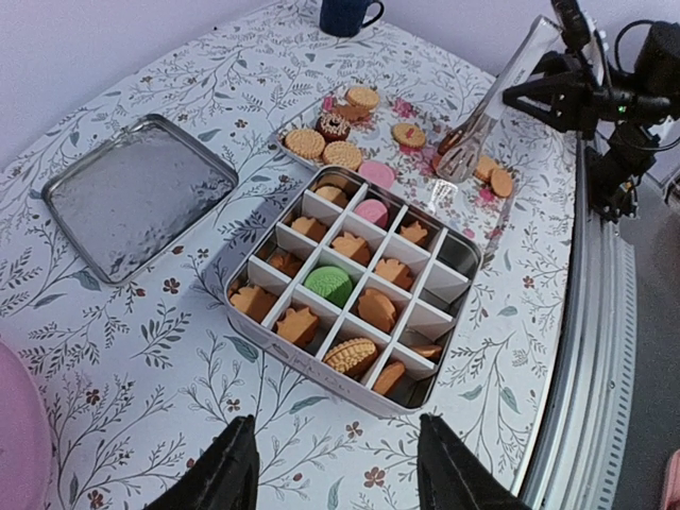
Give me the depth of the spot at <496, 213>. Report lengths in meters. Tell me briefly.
The range from the camera to the spot at <496, 213> is 0.441 m.

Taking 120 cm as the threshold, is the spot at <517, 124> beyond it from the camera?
no

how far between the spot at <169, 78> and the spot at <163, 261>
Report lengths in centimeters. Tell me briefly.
distance from the spot at <169, 78> to the spot at <163, 261> is roughly 32.1 cm

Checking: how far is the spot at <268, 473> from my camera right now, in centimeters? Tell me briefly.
The distance from the camera to the spot at <268, 473> is 25.0 cm.

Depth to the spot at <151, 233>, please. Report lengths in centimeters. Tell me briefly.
The spot at <151, 233> lies at roughly 33.7 cm from the camera.

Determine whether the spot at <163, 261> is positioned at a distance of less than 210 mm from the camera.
no

